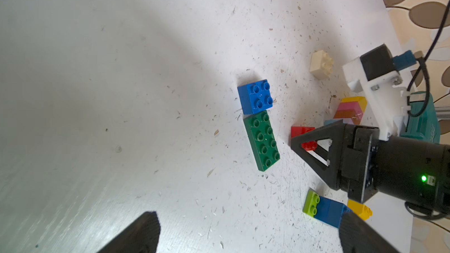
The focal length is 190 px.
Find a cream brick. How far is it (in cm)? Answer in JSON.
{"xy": [321, 65], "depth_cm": 29.2}
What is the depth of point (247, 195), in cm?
22.1
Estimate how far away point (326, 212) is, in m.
0.270
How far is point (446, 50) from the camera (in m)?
0.583
